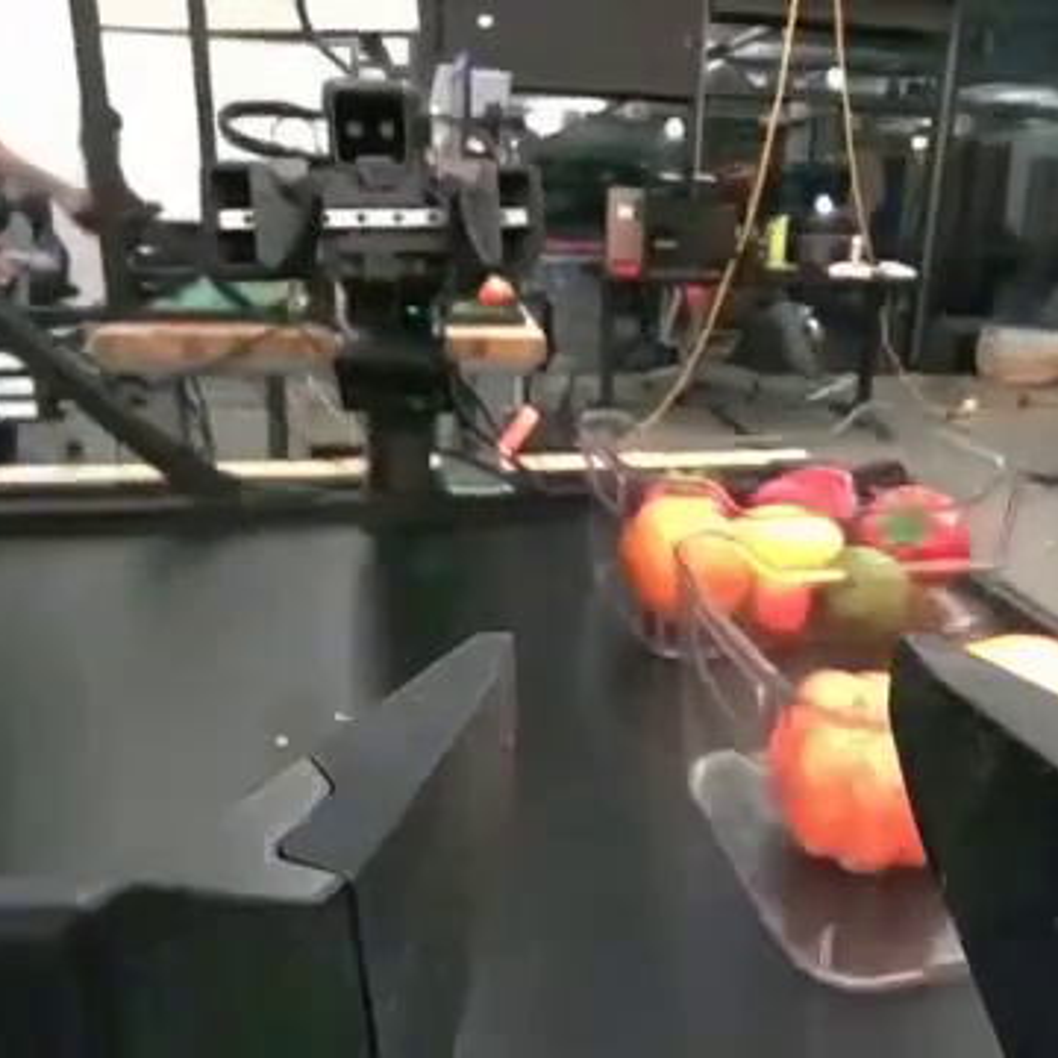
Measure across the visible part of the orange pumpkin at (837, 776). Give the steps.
Real size ≈ 7.4 cm
Edge pixels: (816, 675), (858, 870)
Size in the image = sqrt((858 - 816)^2 + (870 - 675)^2) = 199 px
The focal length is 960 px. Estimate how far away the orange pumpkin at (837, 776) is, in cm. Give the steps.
Distance from the camera = focal length * real size / size in the image = 960 * 7.4 / 199 = 35.7 cm
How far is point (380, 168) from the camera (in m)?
0.545
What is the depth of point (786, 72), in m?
4.351
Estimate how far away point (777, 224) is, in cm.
440.4
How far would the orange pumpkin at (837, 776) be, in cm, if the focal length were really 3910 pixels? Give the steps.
Distance from the camera = focal length * real size / size in the image = 3910 * 7.4 / 199 = 145.4 cm
